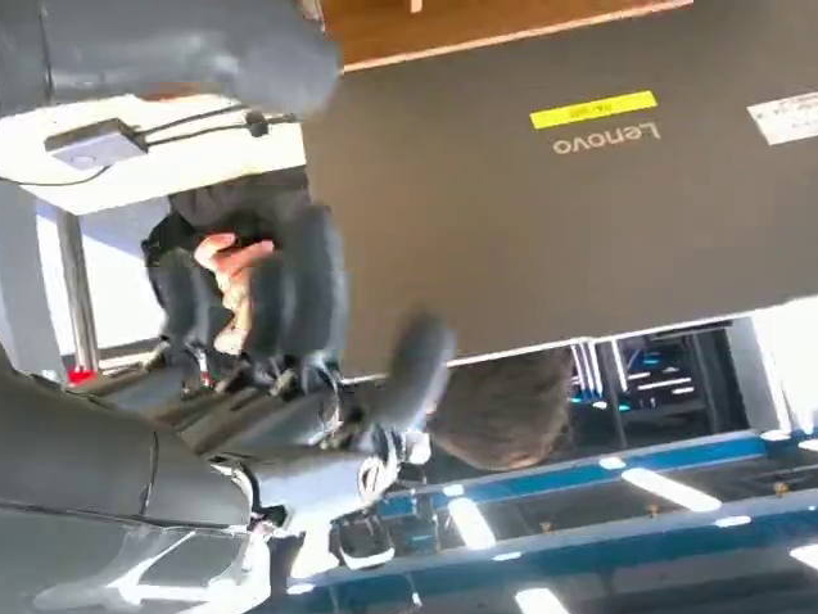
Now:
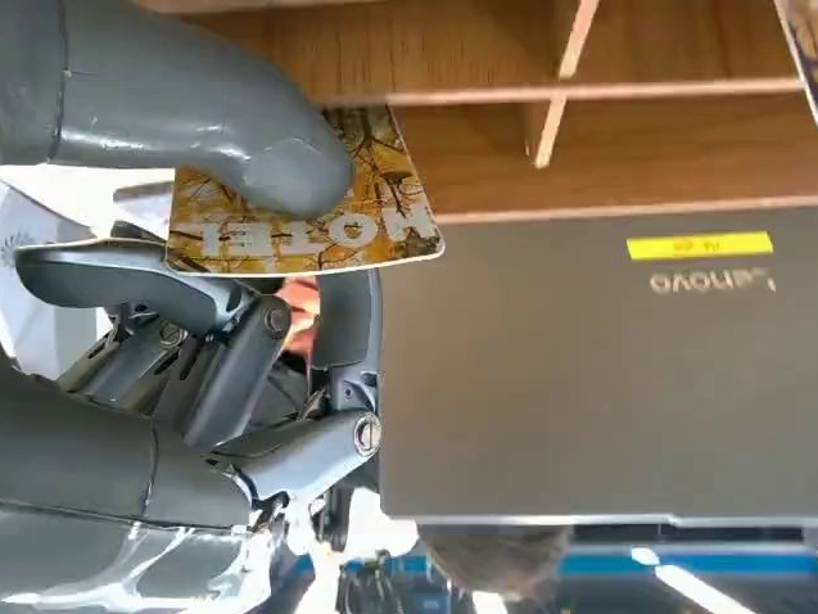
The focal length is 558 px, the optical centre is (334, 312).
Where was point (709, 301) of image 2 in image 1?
[606, 155]
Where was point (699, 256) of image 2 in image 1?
[593, 118]
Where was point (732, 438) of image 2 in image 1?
[631, 265]
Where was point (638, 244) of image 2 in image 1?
[540, 115]
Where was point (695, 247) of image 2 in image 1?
[589, 111]
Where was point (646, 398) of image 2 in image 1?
[558, 244]
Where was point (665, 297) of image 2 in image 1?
[568, 156]
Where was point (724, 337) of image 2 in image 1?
[620, 184]
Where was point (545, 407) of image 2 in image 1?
[472, 265]
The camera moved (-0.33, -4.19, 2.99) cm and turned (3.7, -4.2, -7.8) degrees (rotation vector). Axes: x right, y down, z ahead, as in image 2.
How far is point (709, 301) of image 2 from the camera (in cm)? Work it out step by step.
Same point in image 1: (606, 155)
Lens distortion: small
Corrected for the turn = (606, 155) rotated by (-3.7, 4.2, 7.8) degrees = (671, 230)
Shift in y = 230 - 301 = -71 px
Pixels from centre = 230 - 312 = -82 px
Depth = (focal length * move down - pixels from centre * move ahead) / shift = (558 * (-4.19) - (-82) * 2.99) / (-71) = (-2338.02 - (-245.18)) / (-71) = -2092.84 / (-71) = 29.5 cm
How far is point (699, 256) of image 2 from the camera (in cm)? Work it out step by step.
Same point in image 1: (593, 118)
Lens distortion: small
Corrected for the turn = (593, 118) rotated by (-3.7, 4.2, 7.8) degrees = (661, 191)
Shift in y = 191 - 256 = -65 px
Pixels from centre = 191 - 312 = -121 px
Depth = (focal length * move down - pixels from centre * move ahead) / shift = (558 * (-4.19) - (-121) * 2.99) / (-65) = (-2338.02 - (-361.79)) / (-65) = -1976.23 / (-65) = 30.4 cm
